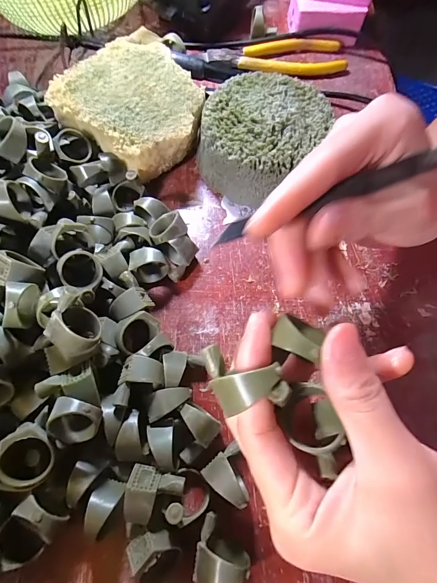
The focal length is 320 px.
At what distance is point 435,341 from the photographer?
21.7 cm

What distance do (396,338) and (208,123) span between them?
205 mm

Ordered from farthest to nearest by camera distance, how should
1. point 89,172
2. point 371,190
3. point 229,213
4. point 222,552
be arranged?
point 229,213 > point 89,172 > point 222,552 > point 371,190

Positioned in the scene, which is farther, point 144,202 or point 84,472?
point 144,202

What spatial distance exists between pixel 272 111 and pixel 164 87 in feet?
0.288

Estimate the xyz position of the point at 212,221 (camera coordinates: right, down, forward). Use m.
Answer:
(-0.005, -0.055, 0.255)

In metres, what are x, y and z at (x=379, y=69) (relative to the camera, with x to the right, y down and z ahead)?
(0.166, -0.229, 0.328)

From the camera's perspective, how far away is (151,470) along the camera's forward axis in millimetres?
171

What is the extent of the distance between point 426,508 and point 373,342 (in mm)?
133

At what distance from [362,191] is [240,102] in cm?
15.5

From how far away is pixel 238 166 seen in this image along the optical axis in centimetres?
23.0

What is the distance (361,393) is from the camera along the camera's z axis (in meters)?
0.109

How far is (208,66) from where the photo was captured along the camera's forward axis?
0.960ft

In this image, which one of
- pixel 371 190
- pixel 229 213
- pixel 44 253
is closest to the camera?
pixel 371 190

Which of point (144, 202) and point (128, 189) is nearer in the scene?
point (144, 202)

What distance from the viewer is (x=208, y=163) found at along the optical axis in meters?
0.250

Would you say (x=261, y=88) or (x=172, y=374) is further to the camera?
(x=261, y=88)

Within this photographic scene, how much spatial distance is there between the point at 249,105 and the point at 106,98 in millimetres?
108

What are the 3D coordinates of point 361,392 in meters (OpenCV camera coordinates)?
(0.049, 0.035, 0.109)

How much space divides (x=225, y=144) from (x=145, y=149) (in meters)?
0.057

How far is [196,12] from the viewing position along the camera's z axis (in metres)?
0.309

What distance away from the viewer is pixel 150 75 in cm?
25.5

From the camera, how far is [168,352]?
196 millimetres
